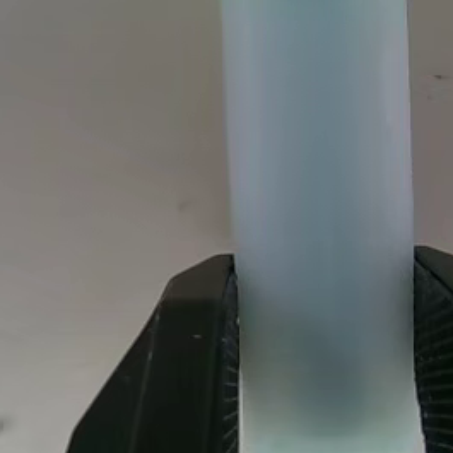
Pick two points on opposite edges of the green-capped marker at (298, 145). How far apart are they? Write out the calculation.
Real size ≈ 2.3 cm
Opposite edges: (228, 149), (409, 141)
Size in pixels = √((409 - 228)² + (149 - 141)²) = 181 px
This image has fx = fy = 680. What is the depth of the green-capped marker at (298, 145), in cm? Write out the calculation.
Distance from the camera = focal length · real size / size in pixels = 680 · 2.3 / 181 = 8.6 cm
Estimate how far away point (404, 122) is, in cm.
8.6
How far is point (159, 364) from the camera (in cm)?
6.8
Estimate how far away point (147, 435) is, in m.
0.063
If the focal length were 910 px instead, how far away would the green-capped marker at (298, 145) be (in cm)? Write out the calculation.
Distance from the camera = focal length · real size / size in pixels = 910 · 2.3 / 181 = 11.6 cm
